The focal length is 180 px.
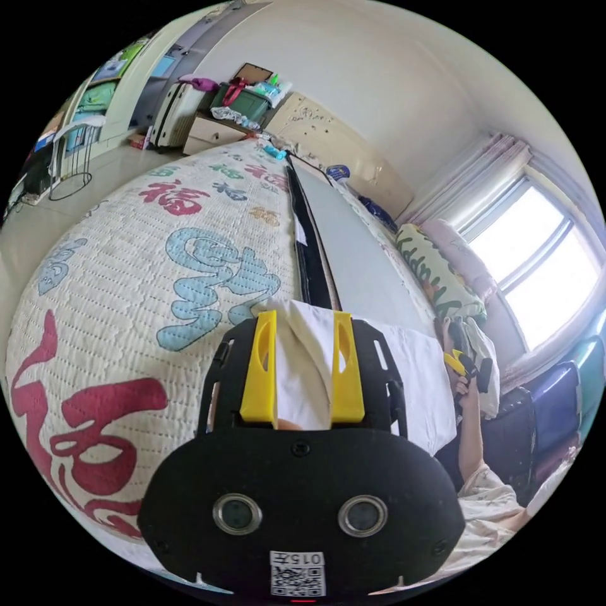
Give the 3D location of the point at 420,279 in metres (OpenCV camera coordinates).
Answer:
(1.699, -0.430, 2.245)

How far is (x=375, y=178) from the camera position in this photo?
3.431 meters

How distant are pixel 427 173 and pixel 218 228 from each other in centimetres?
556.8

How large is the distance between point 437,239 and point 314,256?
2882 mm

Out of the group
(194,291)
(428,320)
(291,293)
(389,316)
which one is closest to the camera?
(194,291)

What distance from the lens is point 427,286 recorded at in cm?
212.9

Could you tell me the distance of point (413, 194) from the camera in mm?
3722

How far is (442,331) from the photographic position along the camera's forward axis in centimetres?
139.7

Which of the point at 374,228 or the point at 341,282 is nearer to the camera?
the point at 341,282

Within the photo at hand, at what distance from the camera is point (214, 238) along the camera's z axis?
440mm

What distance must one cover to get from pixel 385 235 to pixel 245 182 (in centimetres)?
251.1

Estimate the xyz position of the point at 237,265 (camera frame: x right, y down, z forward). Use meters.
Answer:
(-0.176, -0.114, 0.441)

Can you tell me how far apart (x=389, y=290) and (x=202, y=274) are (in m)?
0.958

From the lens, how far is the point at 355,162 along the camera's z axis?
310.8cm

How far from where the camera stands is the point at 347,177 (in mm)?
3269

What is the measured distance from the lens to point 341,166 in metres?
3.122

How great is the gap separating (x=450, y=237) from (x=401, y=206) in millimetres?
2569

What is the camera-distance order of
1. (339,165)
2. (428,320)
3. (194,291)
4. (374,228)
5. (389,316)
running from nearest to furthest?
(194,291) → (389,316) → (428,320) → (374,228) → (339,165)

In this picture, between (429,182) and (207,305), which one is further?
(429,182)

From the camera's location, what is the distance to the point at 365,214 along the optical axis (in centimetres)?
261.4

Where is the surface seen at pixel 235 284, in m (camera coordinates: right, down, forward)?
(-0.165, -0.059, 0.408)

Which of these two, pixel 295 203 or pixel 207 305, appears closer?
pixel 207 305

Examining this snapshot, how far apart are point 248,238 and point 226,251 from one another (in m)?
0.108
